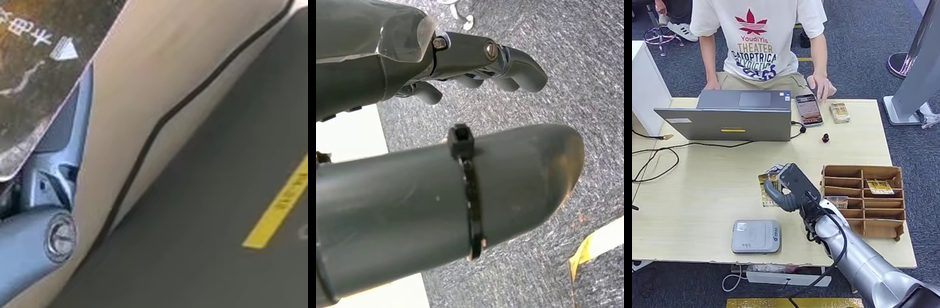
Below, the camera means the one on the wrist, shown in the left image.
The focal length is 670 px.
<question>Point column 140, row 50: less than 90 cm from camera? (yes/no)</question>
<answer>yes</answer>
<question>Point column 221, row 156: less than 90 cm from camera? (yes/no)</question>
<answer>yes</answer>
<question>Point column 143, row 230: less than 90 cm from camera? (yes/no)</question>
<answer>yes</answer>
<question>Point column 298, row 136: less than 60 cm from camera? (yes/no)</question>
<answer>yes</answer>
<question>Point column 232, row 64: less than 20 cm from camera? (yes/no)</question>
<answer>no</answer>
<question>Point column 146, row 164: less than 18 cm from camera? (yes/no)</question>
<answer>no</answer>
